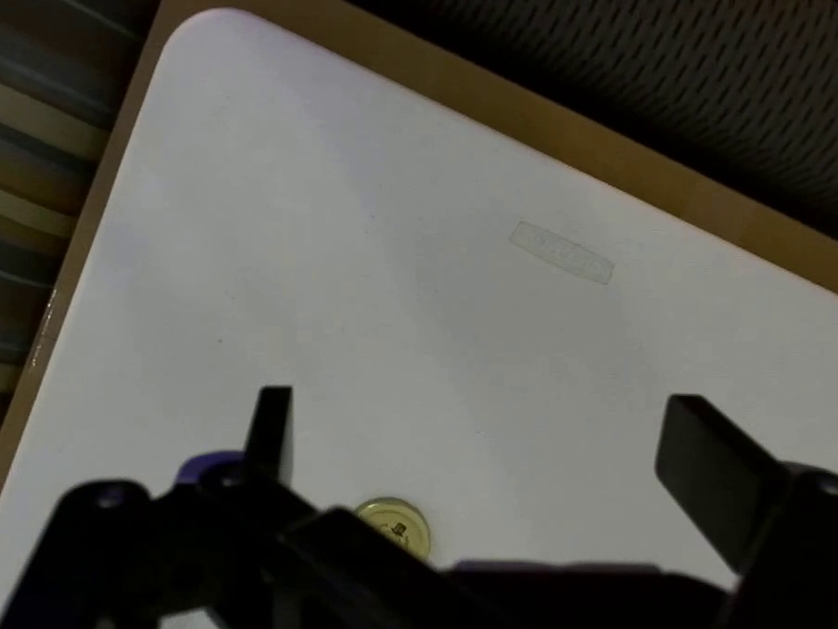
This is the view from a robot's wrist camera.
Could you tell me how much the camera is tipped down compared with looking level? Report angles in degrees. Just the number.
77

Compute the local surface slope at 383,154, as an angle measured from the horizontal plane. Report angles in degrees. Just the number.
0

